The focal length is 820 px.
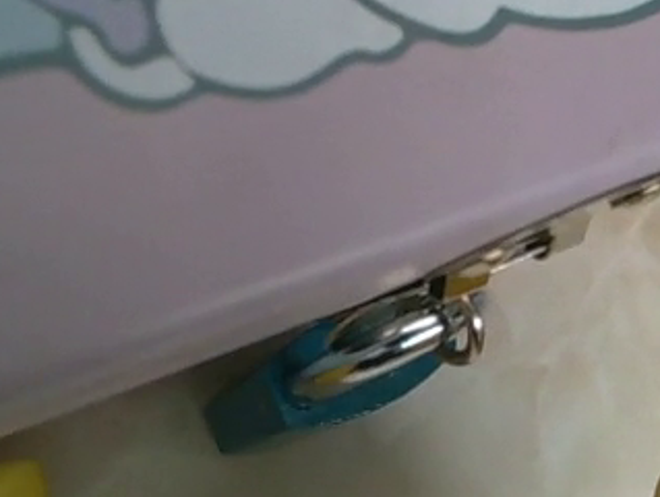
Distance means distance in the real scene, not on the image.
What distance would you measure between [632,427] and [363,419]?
0.048 m

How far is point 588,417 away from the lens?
131mm

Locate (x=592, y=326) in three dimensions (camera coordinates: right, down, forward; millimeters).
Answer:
(44, 13, 136)

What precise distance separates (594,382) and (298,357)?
0.060 m

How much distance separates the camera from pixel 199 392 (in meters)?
0.110

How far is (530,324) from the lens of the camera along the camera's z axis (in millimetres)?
132

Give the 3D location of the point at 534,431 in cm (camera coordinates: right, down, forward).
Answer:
(3.2, 2.8, 12.7)

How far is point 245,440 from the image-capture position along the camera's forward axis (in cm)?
10.5

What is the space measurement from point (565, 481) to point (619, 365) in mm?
22

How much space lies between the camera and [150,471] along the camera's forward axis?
0.105 meters

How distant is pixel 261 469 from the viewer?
11.0 centimetres

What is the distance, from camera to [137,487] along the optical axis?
104 millimetres

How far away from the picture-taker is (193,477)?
0.351ft
